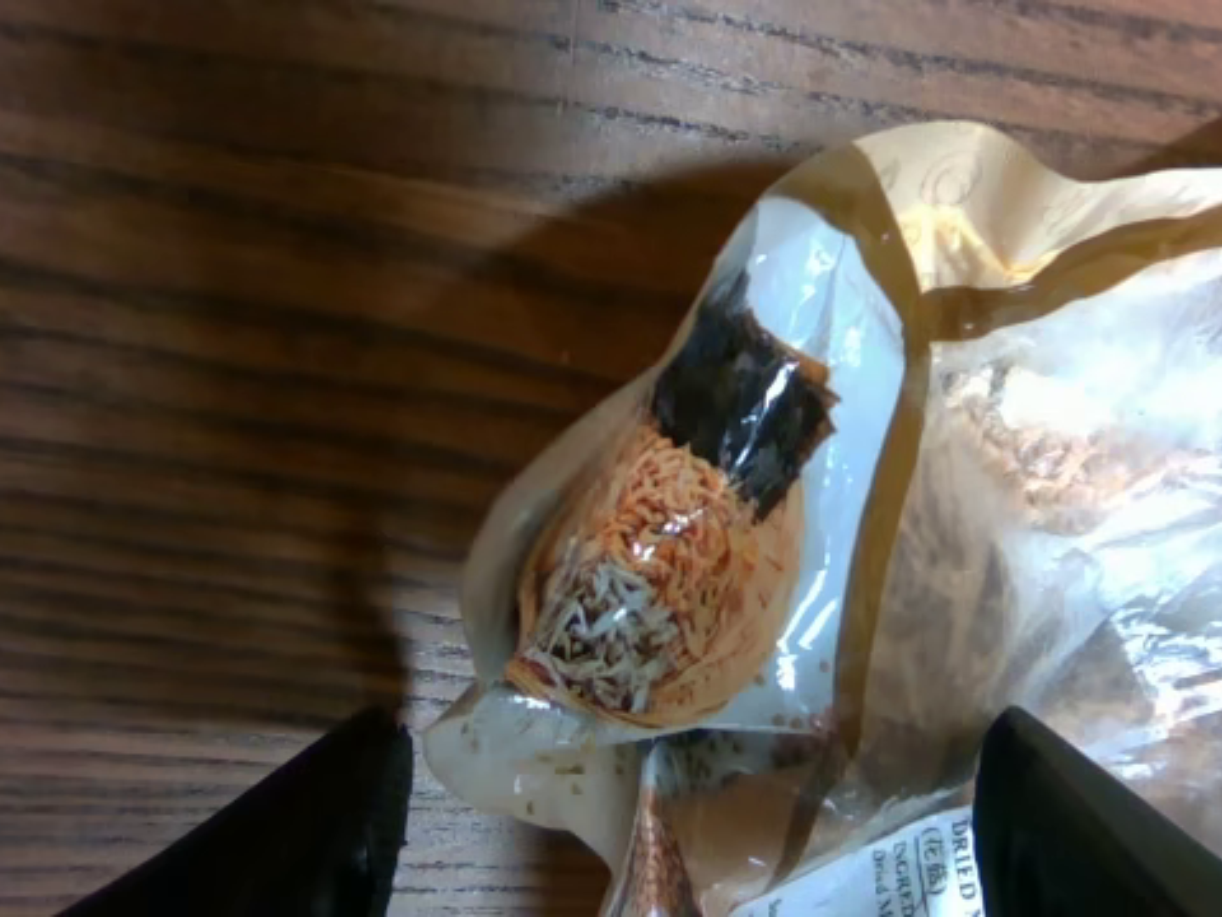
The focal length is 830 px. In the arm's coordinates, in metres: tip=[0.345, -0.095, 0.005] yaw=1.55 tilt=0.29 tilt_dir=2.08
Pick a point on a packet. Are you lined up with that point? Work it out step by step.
Packet: pixel (1121, 480)
Spot straight below the gripper: (672, 754)
Error right in the picture ≈ 0.064 m
Error up in the picture ≈ 0.025 m
Picture right, in the arm's axes = (cos(yaw), sin(yaw)) = (cos(1.55), sin(1.55)) = (0.021, 1.000)
Picture up, in the arm's axes = (-sin(yaw), cos(yaw)) = (-1.000, 0.021)
Move = error right × picture right + error up × picture up = 0.064 × (0.021, 1.000) + 0.025 × (-1.000, 0.021) = (-0.024, 0.065) m
Target = tip + move = (0.345, -0.095) + (-0.024, 0.065) = (0.321, -0.030) m
Distance to move = √((-0.024)² + 0.065²) = 0.069 m
Lined up (within 0.02 m)? 0.069 ≥ 0.02, so no
